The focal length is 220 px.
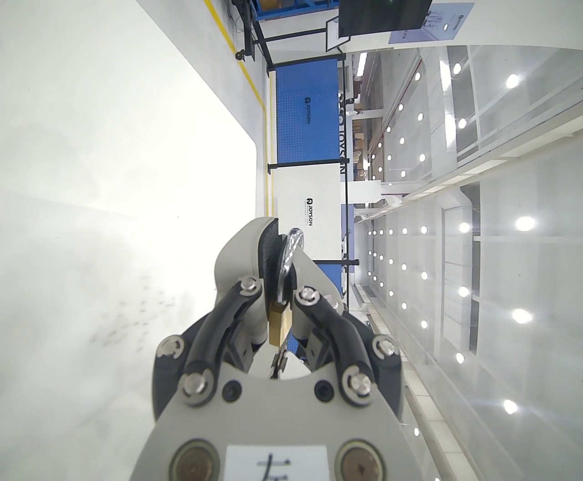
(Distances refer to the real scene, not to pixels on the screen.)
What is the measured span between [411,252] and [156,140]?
675.0cm

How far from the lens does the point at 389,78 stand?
5560 mm

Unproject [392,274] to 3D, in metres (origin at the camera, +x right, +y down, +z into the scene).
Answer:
(3.388, 1.055, 6.739)

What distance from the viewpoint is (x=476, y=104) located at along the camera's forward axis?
11.354 ft

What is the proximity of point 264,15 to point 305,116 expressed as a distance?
1193 mm

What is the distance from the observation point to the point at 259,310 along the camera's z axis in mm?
99

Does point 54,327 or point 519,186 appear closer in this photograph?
point 54,327

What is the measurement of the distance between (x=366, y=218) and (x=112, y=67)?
23.469 ft

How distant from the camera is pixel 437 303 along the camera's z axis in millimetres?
4979

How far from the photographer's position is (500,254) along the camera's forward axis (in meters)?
3.481

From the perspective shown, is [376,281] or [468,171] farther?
[376,281]

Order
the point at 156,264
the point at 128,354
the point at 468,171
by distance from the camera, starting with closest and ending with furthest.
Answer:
the point at 128,354 → the point at 156,264 → the point at 468,171

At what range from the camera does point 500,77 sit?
2.949 m

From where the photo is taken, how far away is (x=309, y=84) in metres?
2.914

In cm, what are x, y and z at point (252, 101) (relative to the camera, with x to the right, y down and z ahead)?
(-37.0, -162.3, 250.8)

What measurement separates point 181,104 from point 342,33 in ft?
8.552

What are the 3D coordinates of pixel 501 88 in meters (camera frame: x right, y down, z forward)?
(3.307, -2.309, 2.965)

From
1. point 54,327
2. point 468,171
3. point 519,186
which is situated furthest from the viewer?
point 468,171

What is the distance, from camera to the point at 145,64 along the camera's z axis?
251 mm

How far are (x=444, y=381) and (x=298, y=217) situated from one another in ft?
16.259

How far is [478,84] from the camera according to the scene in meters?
3.358

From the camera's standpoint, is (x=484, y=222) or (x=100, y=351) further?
(x=484, y=222)

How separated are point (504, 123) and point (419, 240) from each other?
10.283 ft
